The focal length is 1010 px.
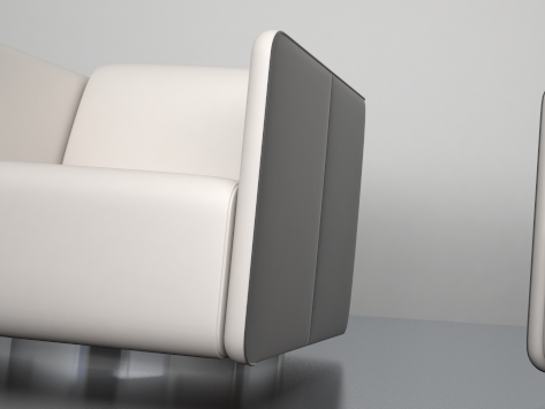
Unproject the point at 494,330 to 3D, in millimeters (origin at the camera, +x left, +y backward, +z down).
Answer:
(-839, -3810, 475)

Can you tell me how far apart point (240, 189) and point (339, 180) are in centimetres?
59

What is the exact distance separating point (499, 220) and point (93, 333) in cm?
259

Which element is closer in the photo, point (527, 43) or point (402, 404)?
point (402, 404)

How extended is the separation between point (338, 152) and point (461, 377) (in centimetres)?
58

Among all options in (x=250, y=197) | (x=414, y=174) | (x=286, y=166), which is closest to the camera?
(x=250, y=197)

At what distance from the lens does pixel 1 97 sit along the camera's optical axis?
7.53 feet

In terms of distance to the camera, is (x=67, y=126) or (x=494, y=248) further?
(x=494, y=248)

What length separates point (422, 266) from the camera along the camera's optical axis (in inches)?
161

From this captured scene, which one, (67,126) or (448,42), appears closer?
(67,126)

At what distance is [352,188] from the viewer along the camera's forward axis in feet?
8.28

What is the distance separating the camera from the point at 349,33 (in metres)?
4.07

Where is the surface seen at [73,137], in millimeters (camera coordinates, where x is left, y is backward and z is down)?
(490, -2569, -168)

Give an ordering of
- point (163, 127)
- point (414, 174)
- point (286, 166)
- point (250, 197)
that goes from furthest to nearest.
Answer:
1. point (414, 174)
2. point (163, 127)
3. point (286, 166)
4. point (250, 197)

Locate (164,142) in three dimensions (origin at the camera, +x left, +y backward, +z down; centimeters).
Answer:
(26, -250, -15)

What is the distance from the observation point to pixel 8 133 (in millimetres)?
2336

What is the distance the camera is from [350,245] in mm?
2560

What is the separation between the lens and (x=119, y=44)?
12.9ft

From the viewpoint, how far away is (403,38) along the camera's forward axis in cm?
410

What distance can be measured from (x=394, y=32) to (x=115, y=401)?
2738 millimetres

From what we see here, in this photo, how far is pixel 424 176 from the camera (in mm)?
4104

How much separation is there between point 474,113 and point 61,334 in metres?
2.61

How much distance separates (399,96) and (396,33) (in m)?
0.26
